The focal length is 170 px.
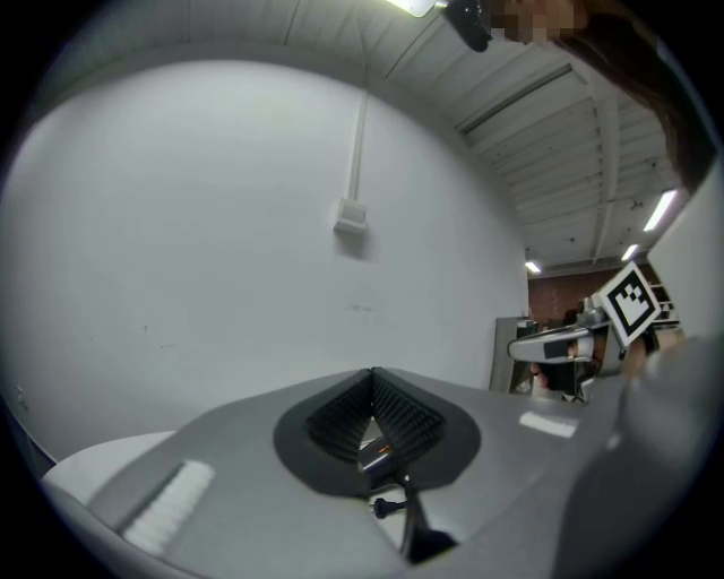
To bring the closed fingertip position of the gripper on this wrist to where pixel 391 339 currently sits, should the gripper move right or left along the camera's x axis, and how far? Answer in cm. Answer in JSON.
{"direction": "right", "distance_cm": 8.2}

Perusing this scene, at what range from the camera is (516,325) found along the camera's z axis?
2.559 feet

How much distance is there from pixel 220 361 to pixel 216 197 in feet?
1.337

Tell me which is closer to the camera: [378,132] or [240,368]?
[240,368]

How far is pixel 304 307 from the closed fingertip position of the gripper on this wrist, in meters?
0.347

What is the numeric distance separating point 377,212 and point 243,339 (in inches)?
21.15

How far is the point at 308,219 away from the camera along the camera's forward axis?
436mm

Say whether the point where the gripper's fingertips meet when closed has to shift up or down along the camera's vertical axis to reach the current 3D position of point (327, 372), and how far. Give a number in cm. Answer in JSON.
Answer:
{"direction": "down", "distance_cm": 17.5}

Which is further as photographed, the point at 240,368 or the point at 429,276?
the point at 429,276

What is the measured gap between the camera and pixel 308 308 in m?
0.422

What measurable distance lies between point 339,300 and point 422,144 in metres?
0.916

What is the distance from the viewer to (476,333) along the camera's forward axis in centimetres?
77.7

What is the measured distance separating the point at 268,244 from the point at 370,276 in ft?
0.967

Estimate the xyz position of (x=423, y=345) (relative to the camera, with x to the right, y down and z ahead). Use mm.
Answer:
(219, 211, 592)

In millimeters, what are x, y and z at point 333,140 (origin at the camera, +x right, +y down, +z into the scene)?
(-109, -520, 485)

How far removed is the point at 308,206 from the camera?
43.8 cm

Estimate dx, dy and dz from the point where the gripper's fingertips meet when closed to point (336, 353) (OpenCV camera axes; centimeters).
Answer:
(-8.3, 12.5, 33.6)

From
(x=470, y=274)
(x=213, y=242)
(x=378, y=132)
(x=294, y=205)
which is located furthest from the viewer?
(x=470, y=274)

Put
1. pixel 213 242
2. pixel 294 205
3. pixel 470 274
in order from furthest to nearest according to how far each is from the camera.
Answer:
pixel 470 274, pixel 294 205, pixel 213 242

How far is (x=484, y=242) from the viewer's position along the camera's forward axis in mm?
893

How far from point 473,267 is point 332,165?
797 millimetres

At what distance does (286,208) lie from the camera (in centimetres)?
41.0

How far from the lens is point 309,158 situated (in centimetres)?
44.4

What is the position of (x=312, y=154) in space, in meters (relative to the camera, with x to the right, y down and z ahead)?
(-0.163, -0.428, 0.449)

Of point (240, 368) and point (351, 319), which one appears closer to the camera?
point (240, 368)

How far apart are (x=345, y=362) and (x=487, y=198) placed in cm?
141.1

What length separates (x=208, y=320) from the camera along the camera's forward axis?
0.310 m
